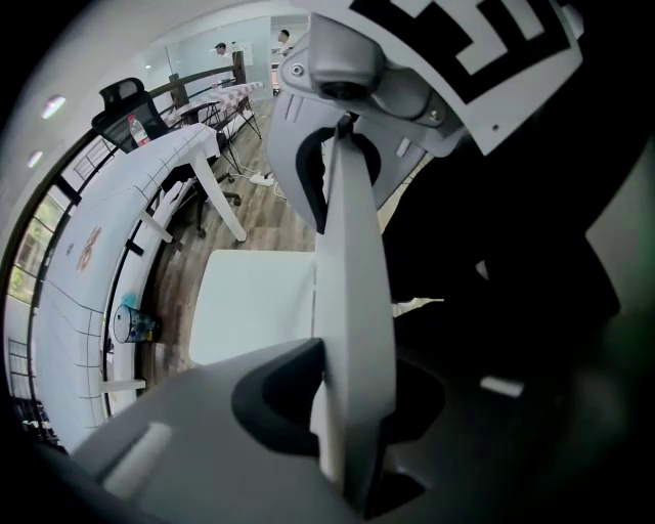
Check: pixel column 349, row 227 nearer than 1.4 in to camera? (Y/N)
N
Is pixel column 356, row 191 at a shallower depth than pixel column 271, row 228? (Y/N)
Y
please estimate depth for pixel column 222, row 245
37.1 in
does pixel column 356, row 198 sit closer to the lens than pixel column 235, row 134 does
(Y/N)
Y
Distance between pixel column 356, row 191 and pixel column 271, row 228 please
41.1 in
